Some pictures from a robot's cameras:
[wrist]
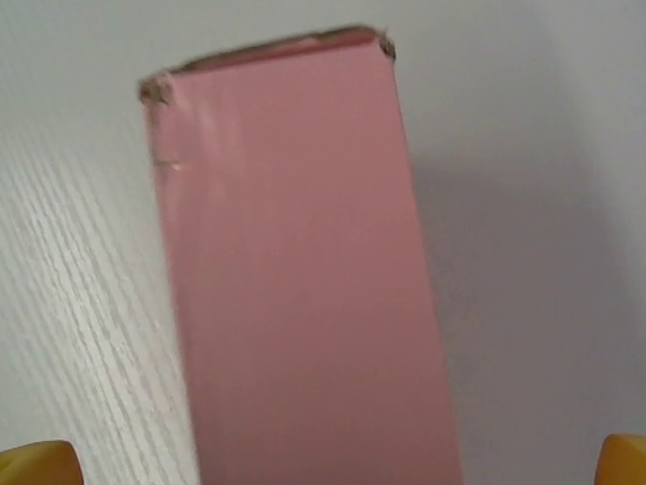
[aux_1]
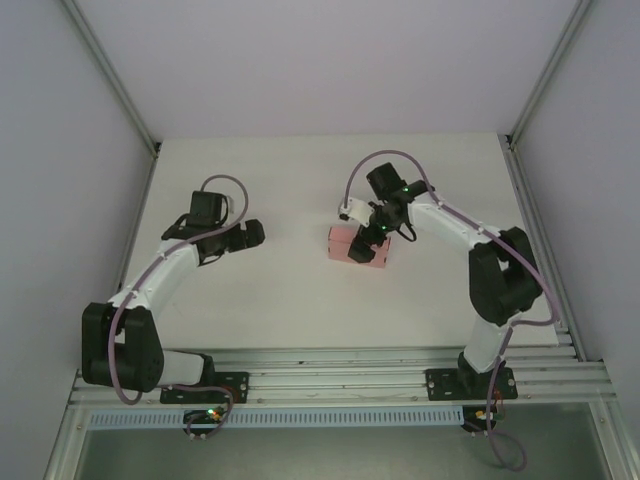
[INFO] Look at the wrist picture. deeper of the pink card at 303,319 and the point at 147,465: the point at 147,465
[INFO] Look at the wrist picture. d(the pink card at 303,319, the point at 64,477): 2.1 inches
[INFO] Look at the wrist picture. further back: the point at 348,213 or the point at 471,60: the point at 471,60
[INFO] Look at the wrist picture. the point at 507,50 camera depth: 7.0 inches
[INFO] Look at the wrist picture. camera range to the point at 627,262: 6.6 inches
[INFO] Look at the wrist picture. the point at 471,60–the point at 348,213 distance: 5.0 inches
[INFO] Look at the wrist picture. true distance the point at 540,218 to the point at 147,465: 6.2 inches
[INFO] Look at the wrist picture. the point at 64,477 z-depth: 3.5 inches
